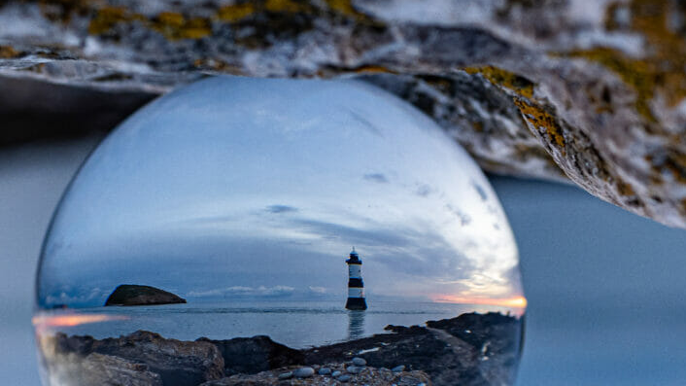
In camera coordinates, the crystal sphere at pixel (277, 313) has a depth of 16 cm.
